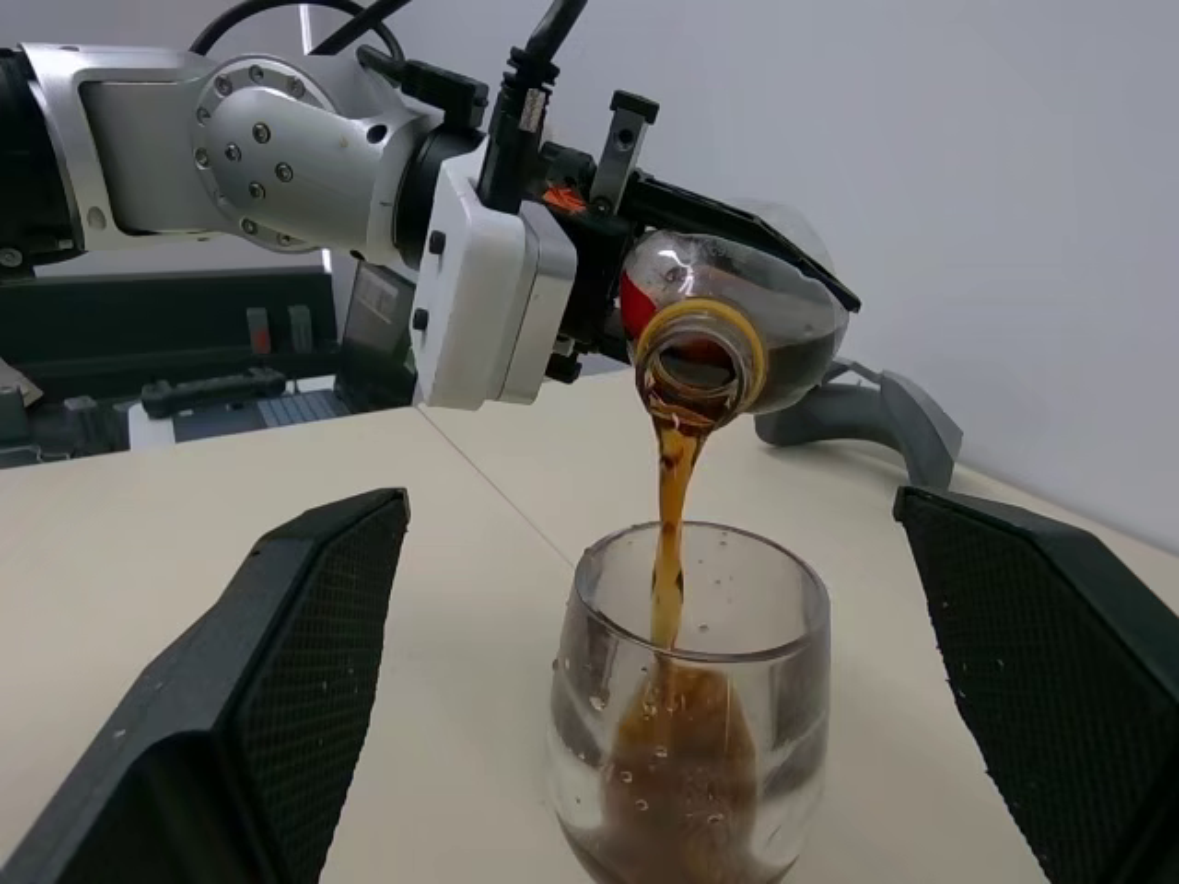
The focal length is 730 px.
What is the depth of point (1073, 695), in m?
0.067
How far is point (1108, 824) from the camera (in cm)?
6.2
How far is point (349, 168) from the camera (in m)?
0.207
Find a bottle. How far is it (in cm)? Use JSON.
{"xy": [734, 332], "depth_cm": 16.7}
